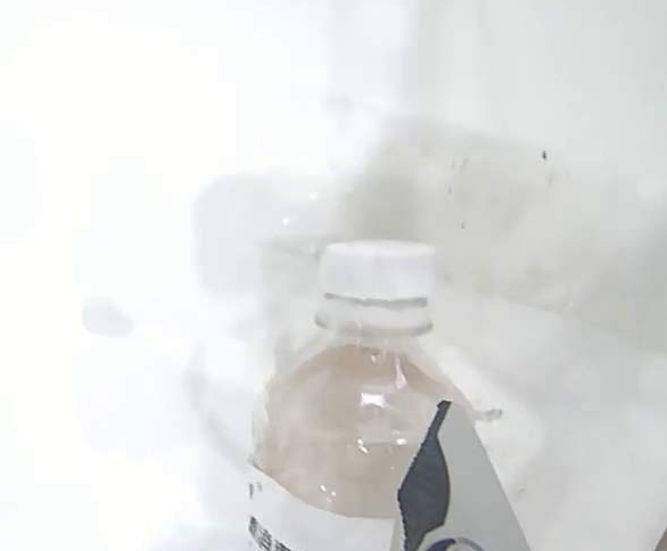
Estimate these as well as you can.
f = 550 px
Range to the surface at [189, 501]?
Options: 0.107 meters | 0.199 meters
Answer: 0.199 meters
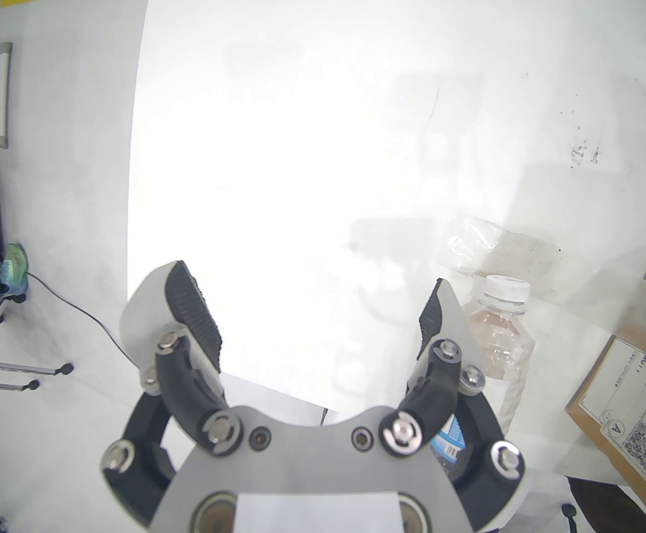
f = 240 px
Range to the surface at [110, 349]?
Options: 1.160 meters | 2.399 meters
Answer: 1.160 meters
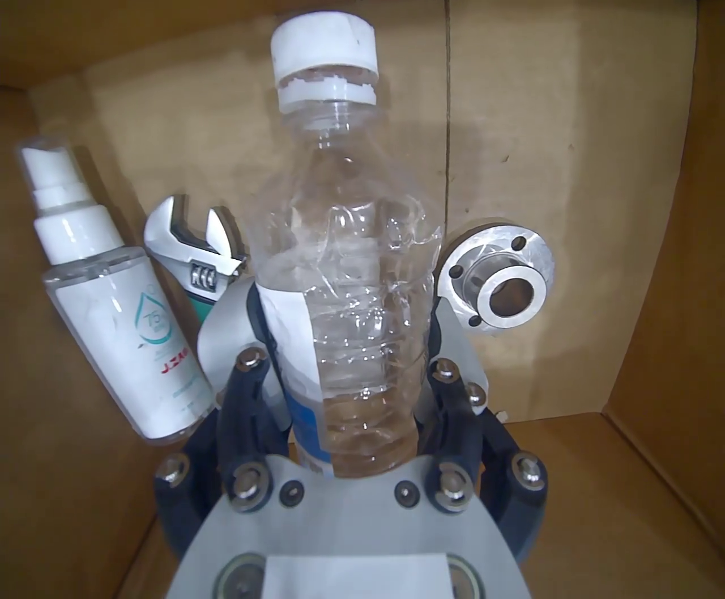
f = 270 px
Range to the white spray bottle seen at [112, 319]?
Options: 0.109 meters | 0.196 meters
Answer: 0.109 meters
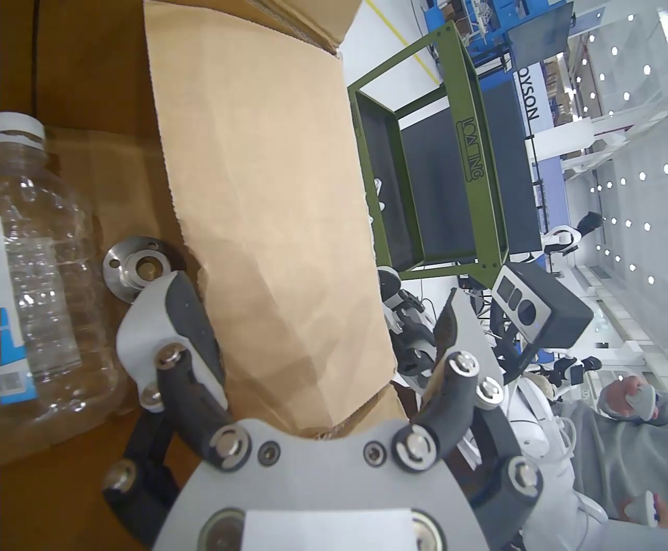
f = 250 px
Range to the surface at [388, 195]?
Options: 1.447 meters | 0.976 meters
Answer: 0.976 meters
